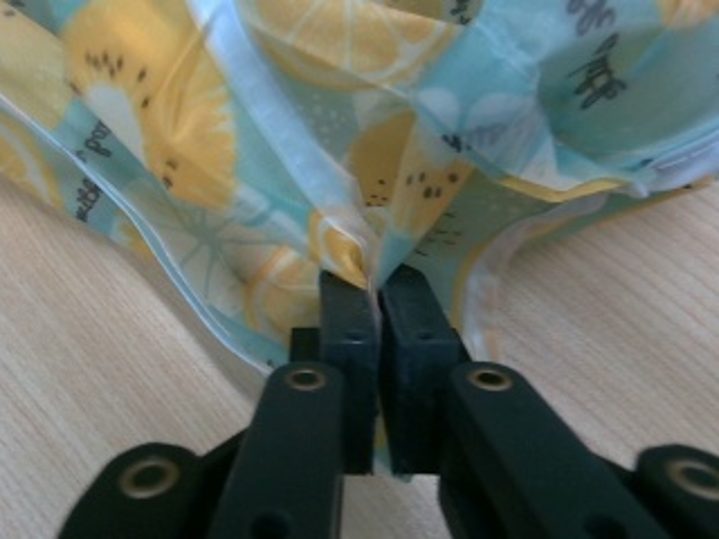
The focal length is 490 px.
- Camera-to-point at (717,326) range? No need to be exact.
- By my estimate, the point at (717,326) is 134 mm from the camera.
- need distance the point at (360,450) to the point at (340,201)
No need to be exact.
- A straight line from the point at (360,450) to the point at (340,201) would be 44 mm long.
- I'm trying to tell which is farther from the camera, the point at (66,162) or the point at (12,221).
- Given the point at (66,162) and the point at (12,221), the farther one from the lens is the point at (12,221).
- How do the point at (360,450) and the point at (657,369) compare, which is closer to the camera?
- Between the point at (360,450) and the point at (657,369), the lens is nearest to the point at (360,450).
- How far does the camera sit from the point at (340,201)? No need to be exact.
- From the viewpoint of this photo, the point at (340,201) is 92 mm away.
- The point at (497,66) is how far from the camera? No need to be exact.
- The point at (497,66) sits 74 mm from the camera.
